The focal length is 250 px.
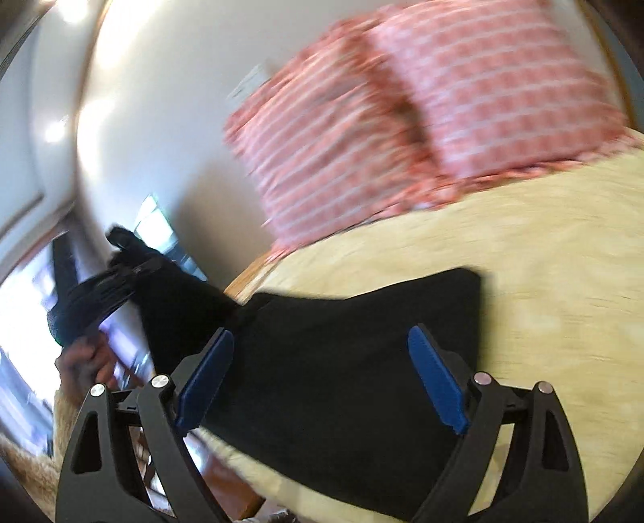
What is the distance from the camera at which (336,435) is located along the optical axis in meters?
0.152

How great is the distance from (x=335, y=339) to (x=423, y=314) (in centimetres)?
9.4

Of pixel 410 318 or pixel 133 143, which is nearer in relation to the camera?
pixel 410 318

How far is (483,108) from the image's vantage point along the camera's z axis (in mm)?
268

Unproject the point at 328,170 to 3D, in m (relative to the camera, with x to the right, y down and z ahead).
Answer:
(0.015, -0.195, 0.505)

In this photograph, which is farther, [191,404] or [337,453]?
[337,453]

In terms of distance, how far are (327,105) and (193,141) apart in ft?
1.972

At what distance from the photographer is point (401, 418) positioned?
138mm

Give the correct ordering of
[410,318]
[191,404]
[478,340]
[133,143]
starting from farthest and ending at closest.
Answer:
[133,143] → [410,318] → [478,340] → [191,404]

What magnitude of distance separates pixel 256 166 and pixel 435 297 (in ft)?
1.927

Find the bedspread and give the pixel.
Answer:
(564, 302)

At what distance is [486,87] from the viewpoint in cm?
24.4

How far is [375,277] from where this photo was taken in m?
0.321

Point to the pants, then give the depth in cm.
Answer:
(342, 382), 19.5 cm

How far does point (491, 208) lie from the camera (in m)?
0.277

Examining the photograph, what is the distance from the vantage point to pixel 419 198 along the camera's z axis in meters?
0.402

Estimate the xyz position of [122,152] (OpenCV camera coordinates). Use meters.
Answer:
(-1.167, -0.641, 0.987)

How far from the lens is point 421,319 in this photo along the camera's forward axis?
0.665ft

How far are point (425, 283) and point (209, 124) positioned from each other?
841 millimetres

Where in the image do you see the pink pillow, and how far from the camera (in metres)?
(493, 100), 0.249 metres
